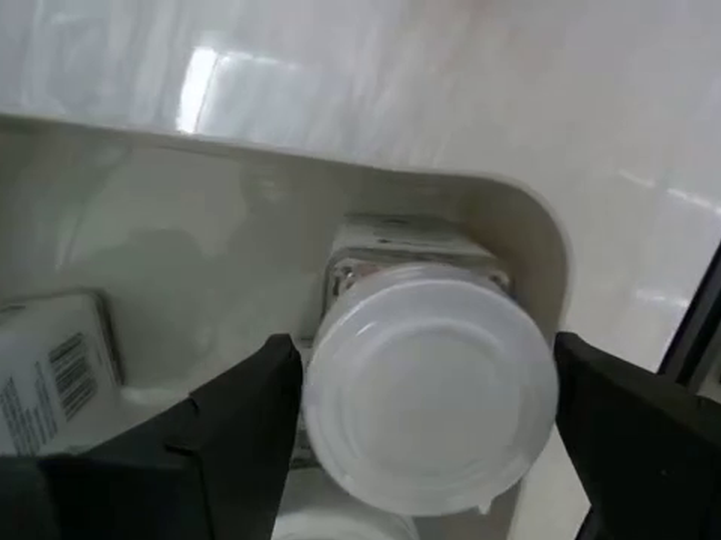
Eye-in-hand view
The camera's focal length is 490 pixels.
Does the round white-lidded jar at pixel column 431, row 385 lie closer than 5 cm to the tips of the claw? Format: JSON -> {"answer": true}
